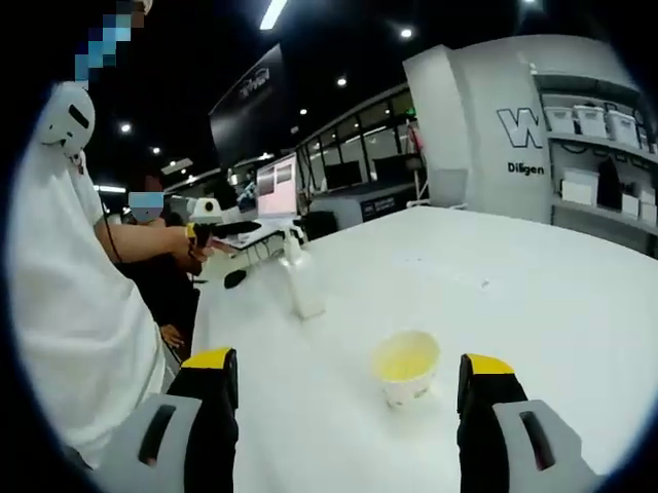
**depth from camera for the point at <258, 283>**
732 millimeters

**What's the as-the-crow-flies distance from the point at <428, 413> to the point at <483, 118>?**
2407 millimeters

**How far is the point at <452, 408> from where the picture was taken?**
184 millimeters

